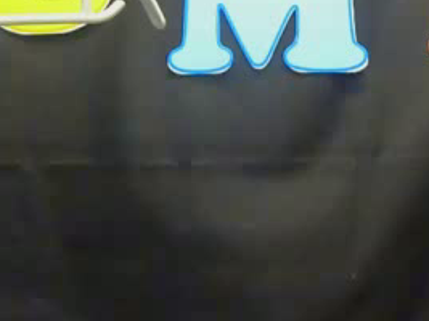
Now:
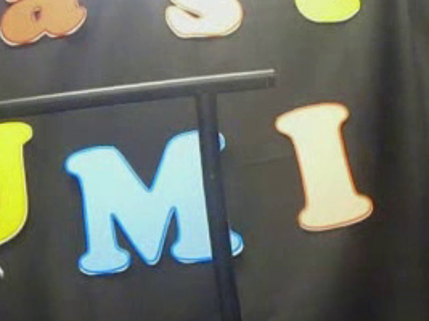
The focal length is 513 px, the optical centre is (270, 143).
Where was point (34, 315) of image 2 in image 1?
[99, 122]
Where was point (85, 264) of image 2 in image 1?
[177, 60]
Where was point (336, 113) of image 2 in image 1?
out of view
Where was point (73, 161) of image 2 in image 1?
out of view
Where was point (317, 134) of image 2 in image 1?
out of view
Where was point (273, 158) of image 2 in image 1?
out of view
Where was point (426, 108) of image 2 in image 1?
out of view
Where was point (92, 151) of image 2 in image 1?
out of view
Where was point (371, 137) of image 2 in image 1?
out of view
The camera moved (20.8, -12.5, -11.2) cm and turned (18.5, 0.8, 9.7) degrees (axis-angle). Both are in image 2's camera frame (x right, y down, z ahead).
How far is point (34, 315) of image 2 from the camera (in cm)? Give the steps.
Match in image 1: (99, 122)
Lens distortion: too large to triangulate
Depth by eye ≈ 94.8 cm
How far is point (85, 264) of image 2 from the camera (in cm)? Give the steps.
Match in image 1: (177, 60)
Lens distortion: too large to triangulate
Depth by eye ≈ 99.8 cm
